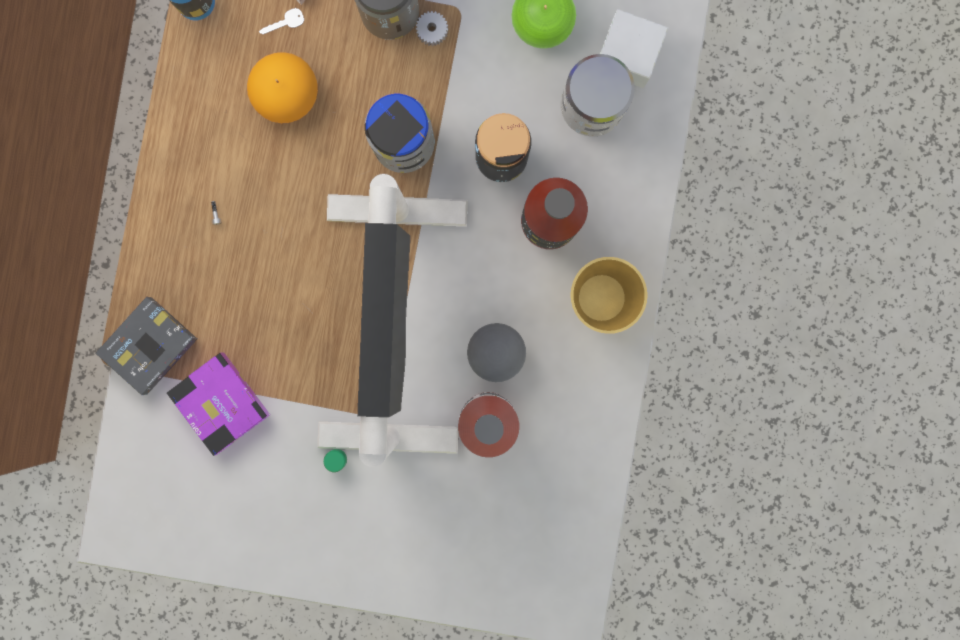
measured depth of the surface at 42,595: 8.2 feet.
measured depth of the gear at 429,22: 5.2 feet.
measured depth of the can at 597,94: 4.9 feet.
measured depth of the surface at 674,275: 8.3 feet.
